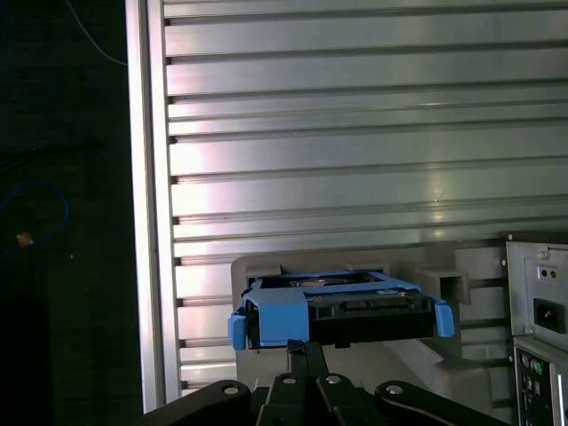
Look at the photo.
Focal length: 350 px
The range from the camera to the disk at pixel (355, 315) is 7.4 in.
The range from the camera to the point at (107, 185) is 45.5 in.
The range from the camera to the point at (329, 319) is 7.4 in.
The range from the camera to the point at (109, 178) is 45.5 in.
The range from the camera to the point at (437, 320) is 7.2 in.
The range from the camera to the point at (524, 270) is 13.1 in.
